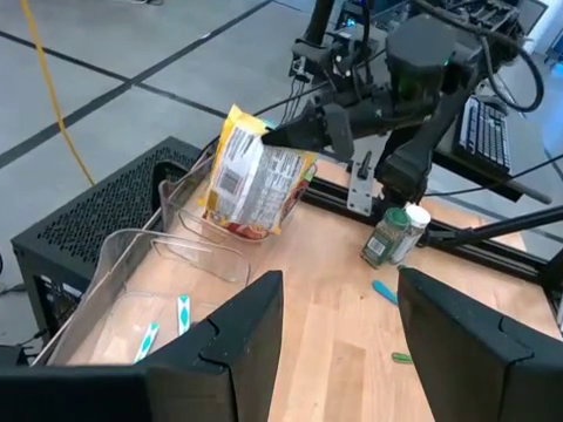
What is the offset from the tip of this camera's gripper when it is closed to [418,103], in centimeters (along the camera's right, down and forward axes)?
(13.7, -14.0, 30.8)

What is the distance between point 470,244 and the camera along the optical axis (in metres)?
0.77

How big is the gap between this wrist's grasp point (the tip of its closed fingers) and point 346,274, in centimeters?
54.6

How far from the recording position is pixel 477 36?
472mm

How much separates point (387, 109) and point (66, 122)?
2.22 metres

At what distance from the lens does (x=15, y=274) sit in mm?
1424

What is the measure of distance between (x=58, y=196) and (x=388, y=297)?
1654 millimetres

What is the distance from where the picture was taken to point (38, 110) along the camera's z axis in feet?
7.20

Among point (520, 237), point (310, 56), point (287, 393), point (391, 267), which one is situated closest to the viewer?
point (287, 393)

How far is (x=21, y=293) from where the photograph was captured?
1.38 metres

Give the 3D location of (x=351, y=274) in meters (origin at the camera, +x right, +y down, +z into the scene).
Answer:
(0.120, 0.109, 0.642)

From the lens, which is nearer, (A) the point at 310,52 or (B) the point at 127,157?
(A) the point at 310,52

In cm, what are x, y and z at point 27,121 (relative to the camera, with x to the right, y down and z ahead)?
(-135.1, -47.9, 209.9)

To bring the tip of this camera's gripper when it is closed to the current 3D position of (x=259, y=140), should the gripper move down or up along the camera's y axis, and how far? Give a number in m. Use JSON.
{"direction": "up", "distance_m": 0.106}

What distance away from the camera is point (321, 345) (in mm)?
525

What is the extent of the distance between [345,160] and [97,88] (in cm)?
258.7

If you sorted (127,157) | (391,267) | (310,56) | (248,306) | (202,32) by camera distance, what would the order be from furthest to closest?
(202,32), (127,157), (310,56), (391,267), (248,306)

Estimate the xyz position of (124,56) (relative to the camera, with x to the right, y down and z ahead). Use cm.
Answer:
(-118.2, -117.0, 295.2)

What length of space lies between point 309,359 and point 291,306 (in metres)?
0.08

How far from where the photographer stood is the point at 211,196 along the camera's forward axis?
493mm

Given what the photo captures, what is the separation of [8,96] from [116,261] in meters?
2.31

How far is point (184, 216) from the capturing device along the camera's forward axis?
645mm

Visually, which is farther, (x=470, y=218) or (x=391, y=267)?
(x=470, y=218)

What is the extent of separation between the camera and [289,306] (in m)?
0.56

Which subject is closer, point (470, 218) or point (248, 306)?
point (248, 306)

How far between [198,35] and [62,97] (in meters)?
1.74

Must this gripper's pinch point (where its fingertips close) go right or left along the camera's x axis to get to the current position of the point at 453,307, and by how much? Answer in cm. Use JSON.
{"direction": "right", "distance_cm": 1.9}
